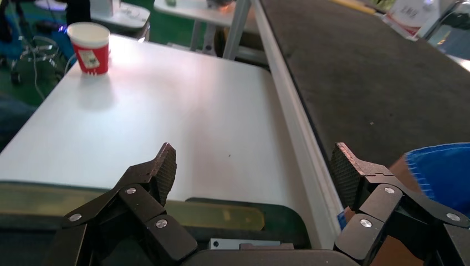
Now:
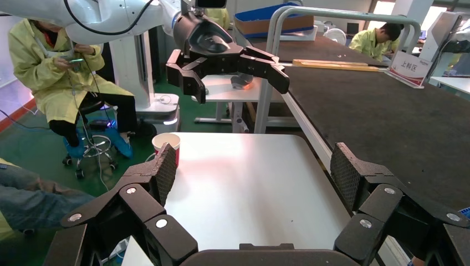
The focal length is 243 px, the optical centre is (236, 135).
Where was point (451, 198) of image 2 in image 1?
[414, 148]
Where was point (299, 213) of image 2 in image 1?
[240, 148]
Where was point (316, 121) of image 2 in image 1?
[282, 39]
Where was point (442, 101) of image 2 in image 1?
[431, 56]
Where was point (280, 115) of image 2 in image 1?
[252, 47]
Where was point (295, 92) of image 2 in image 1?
[270, 7]
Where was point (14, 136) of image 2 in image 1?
out of view
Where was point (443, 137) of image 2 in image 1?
[423, 88]
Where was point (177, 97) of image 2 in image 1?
[147, 12]
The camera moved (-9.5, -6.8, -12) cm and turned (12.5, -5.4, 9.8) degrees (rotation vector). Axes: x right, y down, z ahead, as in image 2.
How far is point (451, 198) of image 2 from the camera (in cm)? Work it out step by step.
In image 1: (414, 148)
Lens distortion: small
Without the rotation = (414, 148) rotated by (-12.5, 5.4, -9.8) degrees = (461, 169)
Parallax in y = 169 - 198 = -29 px
Pixels from centre = 169 - 135 = 34 px
Depth = (focal length * move down - pixels from centre * move ahead) / parallax = (243 * (-6.8) - 34 * (-12)) / (-29) = (-1652.4 - (-408)) / (-29) = -1244.4 / (-29) = 42.9 cm
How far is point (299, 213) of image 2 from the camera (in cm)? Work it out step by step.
In image 1: (240, 148)
Lens distortion: small
Without the rotation = (240, 148) rotated by (-12.5, 5.4, -9.8) degrees = (270, 200)
Parallax in x = 270 - 299 = -29 px
Pixels from centre = 270 - 236 = 34 px
Depth = (focal length * move right - pixels from centre * move ahead) / parallax = (243 * (-9.5) - 34 * (-12)) / (-29) = (-2308.5 - (-408)) / (-29) = -1900.5 / (-29) = 65.5 cm
